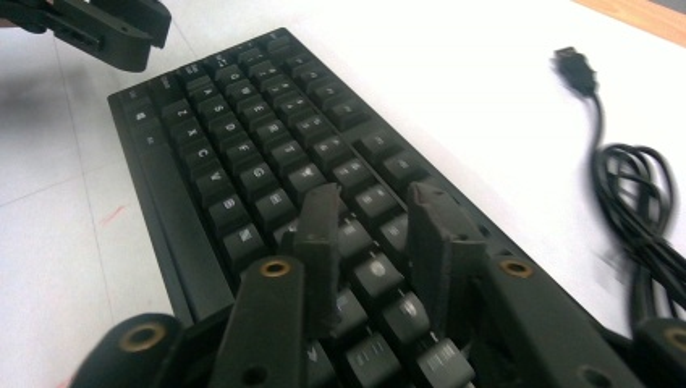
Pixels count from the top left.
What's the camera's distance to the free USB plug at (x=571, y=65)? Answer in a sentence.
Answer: From where the picture was taken, the free USB plug at (x=571, y=65) is about 229 mm away.
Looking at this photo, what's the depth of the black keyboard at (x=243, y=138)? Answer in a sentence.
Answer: In camera coordinates, the black keyboard at (x=243, y=138) has a depth of 183 mm.
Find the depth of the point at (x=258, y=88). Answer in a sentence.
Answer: Seen from the camera, the point at (x=258, y=88) lies at a depth of 211 mm.
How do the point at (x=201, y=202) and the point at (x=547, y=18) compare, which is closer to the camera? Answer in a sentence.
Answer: Of the point at (x=201, y=202) and the point at (x=547, y=18), nearest the camera position is the point at (x=201, y=202).
